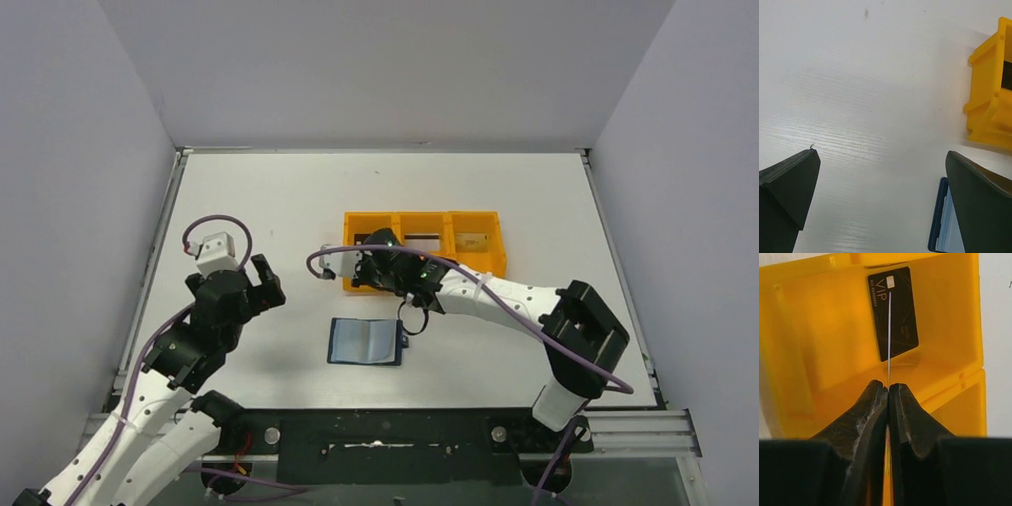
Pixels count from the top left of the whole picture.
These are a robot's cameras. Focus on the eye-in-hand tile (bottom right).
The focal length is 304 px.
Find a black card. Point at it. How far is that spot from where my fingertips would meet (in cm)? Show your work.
Where the fingertips would meet: pixel (887, 385), depth: about 14.9 cm
Black card: pixel (902, 314), depth: about 30.9 cm
Ahead = object depth - fingertip depth = 30.9 - 14.9 = 16.0 cm
Right of the fingertips: about 1.2 cm
Down from the fingertips: about -5.2 cm
Total distance = sqrt(ahead^2 + right^2 + down^2) = sqrt(16.0^2 + 1.2^2 + (-5.2)^2) = 16.9 cm
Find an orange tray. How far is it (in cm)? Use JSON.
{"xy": [788, 328], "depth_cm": 19.7}
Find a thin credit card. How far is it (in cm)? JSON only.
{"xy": [888, 336], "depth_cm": 29.6}
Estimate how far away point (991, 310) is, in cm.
42.1
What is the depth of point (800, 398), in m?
0.215
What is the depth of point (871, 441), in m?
0.073
